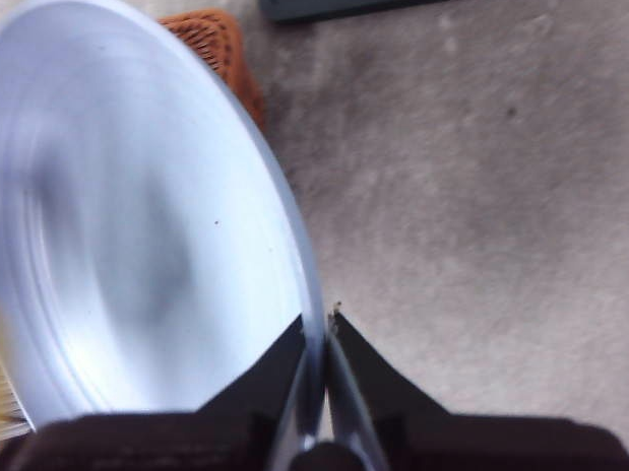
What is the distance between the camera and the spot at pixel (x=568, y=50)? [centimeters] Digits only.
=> 23.2
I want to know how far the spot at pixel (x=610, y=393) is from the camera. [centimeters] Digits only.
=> 21.5
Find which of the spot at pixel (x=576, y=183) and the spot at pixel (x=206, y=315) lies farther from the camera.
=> spot at pixel (x=576, y=183)
